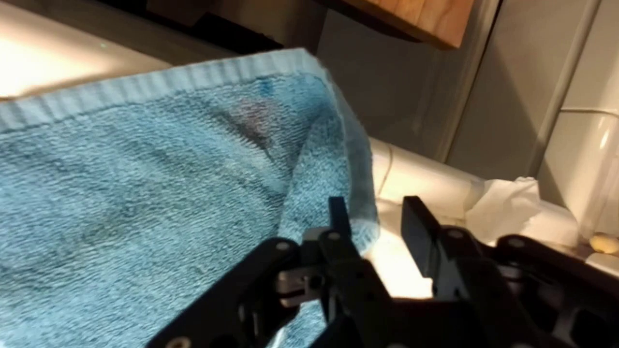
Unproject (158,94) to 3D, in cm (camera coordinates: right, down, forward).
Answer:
(-8.0, -4.2, 18.4)

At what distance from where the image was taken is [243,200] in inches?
8.52

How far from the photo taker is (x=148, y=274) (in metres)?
0.204

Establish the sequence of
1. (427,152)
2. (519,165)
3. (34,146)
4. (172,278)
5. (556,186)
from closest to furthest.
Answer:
(34,146), (172,278), (556,186), (519,165), (427,152)

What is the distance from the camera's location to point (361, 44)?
889 millimetres

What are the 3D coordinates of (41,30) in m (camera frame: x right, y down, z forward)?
(-0.123, -0.066, 0.161)

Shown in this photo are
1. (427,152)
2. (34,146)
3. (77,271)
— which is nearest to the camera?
(34,146)

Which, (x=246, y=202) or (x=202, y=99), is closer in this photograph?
(x=202, y=99)

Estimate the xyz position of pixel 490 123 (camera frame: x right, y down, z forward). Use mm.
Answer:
(264, -80, 526)

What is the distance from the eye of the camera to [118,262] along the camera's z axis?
19.5 cm

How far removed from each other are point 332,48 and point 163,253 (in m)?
0.935

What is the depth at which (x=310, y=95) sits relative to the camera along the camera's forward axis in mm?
208

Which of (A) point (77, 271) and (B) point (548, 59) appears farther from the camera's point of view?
(B) point (548, 59)

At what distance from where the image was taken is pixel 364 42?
88.1 centimetres

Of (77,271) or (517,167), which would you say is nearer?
(77,271)

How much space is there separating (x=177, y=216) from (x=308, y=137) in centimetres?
8.8

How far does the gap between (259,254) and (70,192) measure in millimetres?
123

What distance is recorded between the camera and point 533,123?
1.521 ft

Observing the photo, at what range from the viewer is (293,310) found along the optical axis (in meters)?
0.121

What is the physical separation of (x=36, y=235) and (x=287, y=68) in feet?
0.509

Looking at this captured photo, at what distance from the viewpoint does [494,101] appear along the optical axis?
529mm

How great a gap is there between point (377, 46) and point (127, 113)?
74.3 centimetres

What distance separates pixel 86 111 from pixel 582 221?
47.6 centimetres
